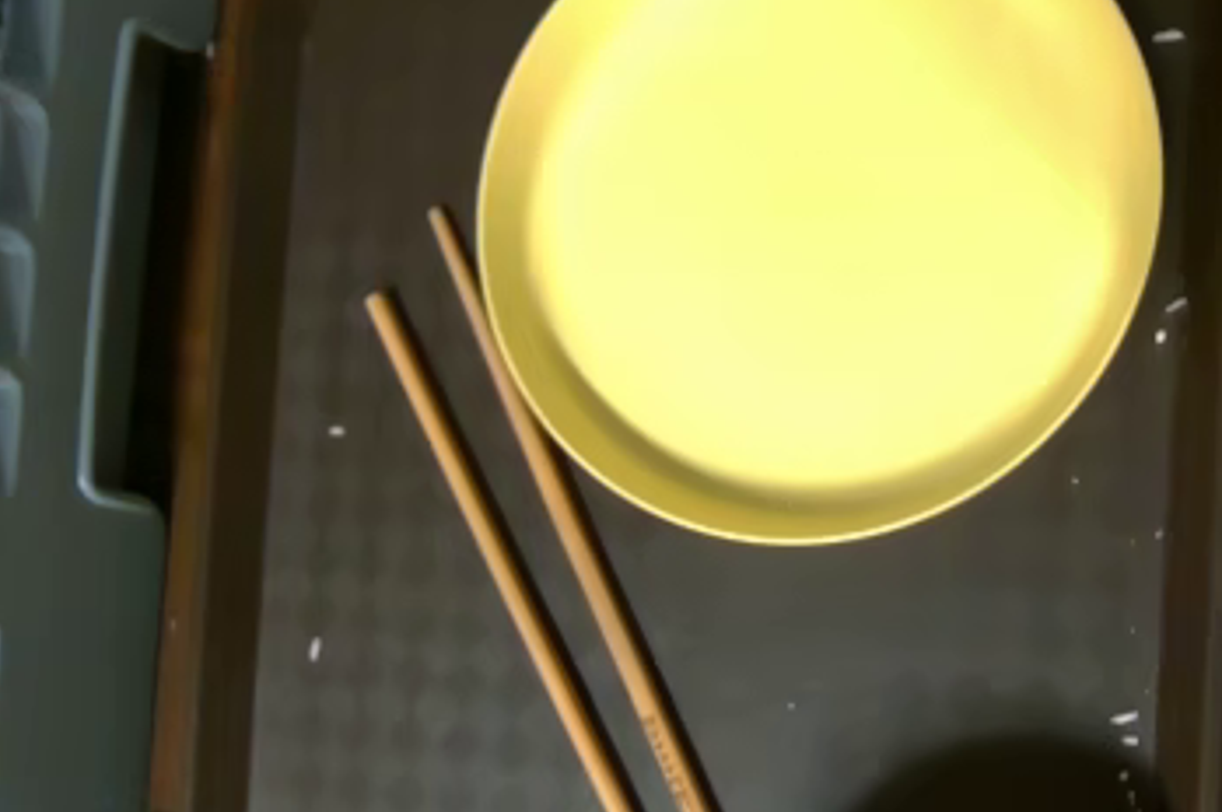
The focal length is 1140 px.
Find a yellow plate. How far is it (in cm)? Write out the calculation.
Pixel: (824, 176)
Edge pixels: (481, 211), (1157, 211)
Apparent span = 1157 − 481 = 676 px
Real span ≈ 18.5 cm
Depth = focal length × real span / apparent span = 1140 × 18.5 / 676 = 31.2 cm
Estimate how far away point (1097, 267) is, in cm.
29.3
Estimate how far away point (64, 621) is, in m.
0.35
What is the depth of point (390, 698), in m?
0.35
